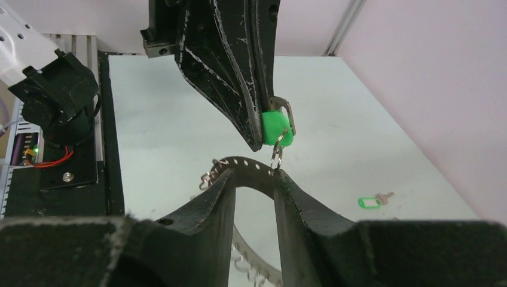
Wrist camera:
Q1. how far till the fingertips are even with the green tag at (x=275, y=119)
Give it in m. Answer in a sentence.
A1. Ignoring sideways offset, the green tag at (x=275, y=119) is ahead of the fingertips along the approach axis by 0.031m.

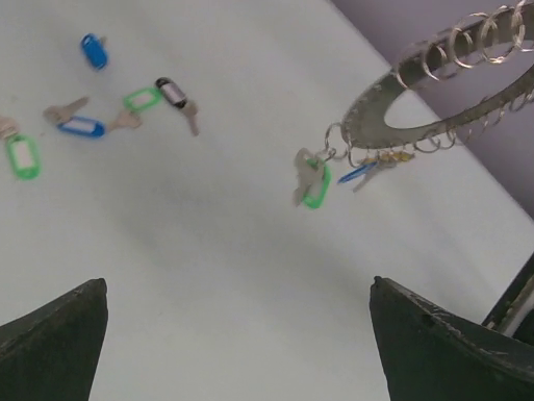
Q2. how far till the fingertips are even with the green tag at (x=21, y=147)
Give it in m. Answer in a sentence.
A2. Ignoring sideways offset, the green tag at (x=21, y=147) is ahead of the fingertips along the approach axis by 0.261m.

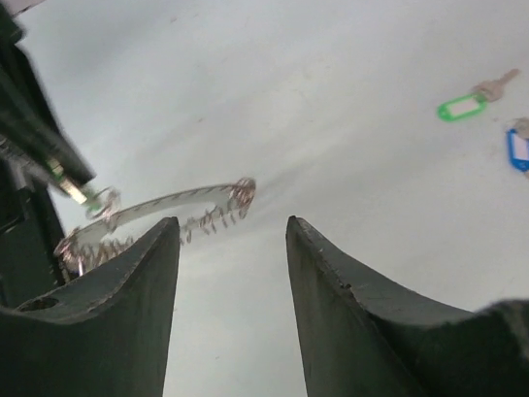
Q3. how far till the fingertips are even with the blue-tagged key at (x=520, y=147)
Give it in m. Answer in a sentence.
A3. Ignoring sideways offset, the blue-tagged key at (x=520, y=147) is ahead of the fingertips along the approach axis by 0.202m.

